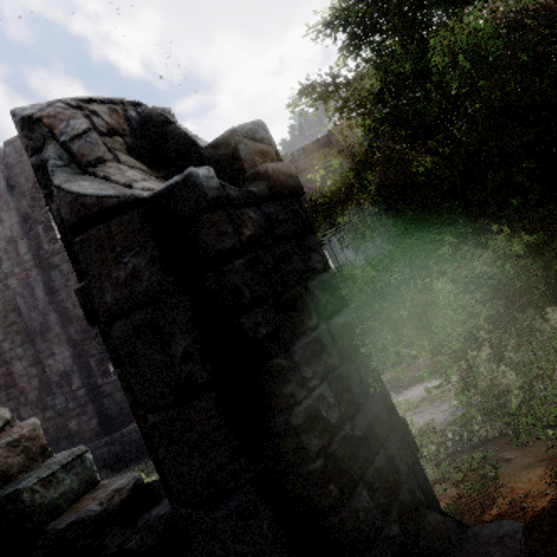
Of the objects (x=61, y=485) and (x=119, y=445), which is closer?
(x=61, y=485)

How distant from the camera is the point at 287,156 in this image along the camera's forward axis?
2063 centimetres

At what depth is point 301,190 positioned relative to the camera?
177 inches

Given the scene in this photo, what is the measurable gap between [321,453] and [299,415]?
10.8 inches

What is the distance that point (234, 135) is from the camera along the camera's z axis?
4456 millimetres

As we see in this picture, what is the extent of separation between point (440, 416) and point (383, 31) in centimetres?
833

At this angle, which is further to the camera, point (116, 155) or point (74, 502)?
point (74, 502)

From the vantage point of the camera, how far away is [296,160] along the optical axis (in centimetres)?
2061

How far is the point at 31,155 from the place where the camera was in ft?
13.4

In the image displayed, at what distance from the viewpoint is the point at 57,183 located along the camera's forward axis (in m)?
3.64

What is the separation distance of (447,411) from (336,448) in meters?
8.68

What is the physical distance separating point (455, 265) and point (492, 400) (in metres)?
7.77

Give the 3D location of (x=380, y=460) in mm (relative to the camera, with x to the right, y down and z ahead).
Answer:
(748, 1276, 4017)

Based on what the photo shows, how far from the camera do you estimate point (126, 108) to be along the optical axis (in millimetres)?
4770

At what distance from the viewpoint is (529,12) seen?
3.60 m

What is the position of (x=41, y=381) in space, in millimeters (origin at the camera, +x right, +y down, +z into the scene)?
(-9682, 4057, 24609)

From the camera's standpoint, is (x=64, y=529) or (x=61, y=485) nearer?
(x=64, y=529)

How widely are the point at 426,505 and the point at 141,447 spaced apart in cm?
1873

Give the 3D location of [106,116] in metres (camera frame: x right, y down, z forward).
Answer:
(-1.42, -1.37, 4.54)

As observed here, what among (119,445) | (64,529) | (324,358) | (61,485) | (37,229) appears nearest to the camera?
(324,358)

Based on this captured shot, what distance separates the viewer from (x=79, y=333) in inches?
937

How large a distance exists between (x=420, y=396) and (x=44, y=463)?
953 centimetres

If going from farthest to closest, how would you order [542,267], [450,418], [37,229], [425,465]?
1. [37,229]
2. [450,418]
3. [425,465]
4. [542,267]
